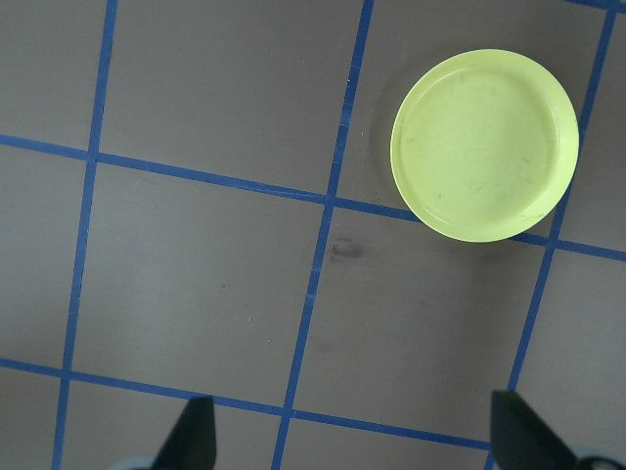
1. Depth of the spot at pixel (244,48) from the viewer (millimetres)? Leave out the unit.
442
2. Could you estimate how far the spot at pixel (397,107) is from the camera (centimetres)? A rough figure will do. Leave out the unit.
45
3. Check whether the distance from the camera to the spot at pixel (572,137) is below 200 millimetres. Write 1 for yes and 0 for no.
0
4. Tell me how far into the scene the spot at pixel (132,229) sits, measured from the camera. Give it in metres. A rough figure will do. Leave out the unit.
0.47
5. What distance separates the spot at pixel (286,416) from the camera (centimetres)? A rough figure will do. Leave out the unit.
50
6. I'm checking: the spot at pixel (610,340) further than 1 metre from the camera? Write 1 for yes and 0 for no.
0
